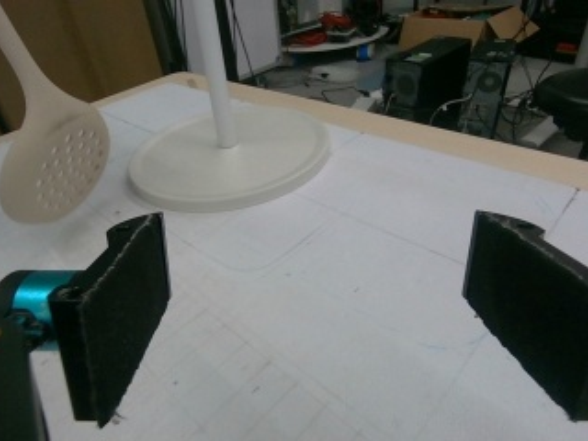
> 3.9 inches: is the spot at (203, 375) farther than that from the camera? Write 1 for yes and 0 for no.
1
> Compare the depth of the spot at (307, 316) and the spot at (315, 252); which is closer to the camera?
The spot at (307, 316).
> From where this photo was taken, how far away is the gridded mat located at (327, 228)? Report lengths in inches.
About 12.0 inches.
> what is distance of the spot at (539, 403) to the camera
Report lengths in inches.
About 7.3 inches.
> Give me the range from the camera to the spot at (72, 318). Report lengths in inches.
About 2.6 inches.
